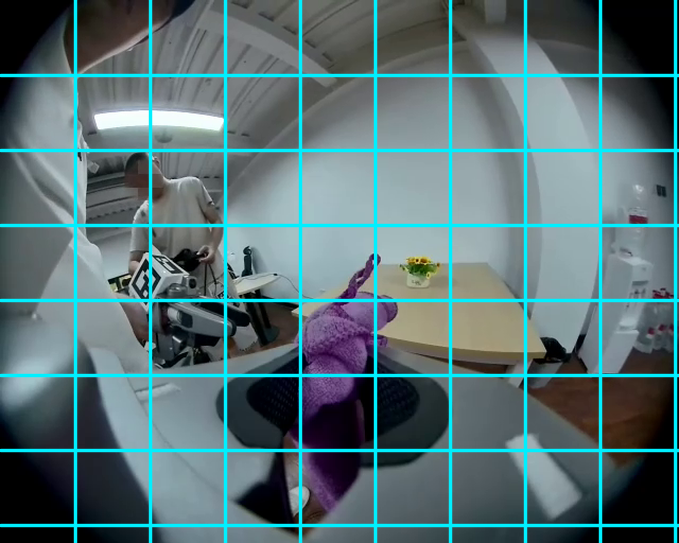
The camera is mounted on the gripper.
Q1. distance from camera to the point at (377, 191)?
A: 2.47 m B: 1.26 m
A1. B

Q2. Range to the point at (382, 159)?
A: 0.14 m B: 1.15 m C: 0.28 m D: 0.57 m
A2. B

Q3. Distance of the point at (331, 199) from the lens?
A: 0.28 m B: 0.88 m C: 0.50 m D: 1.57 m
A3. D

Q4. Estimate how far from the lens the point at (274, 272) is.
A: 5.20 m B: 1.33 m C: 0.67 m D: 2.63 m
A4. D

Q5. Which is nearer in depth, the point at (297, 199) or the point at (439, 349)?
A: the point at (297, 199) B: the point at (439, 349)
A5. B

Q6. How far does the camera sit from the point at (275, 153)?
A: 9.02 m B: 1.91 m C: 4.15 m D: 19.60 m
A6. B

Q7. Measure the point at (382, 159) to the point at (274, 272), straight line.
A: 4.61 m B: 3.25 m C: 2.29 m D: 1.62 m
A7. C

